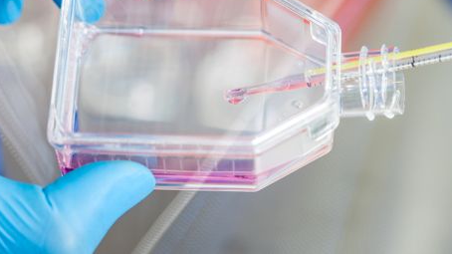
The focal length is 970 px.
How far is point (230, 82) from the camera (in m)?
0.257
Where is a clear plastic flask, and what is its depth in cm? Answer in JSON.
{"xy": [188, 74], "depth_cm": 26.0}
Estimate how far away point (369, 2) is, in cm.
29.6
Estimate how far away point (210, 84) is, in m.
0.258
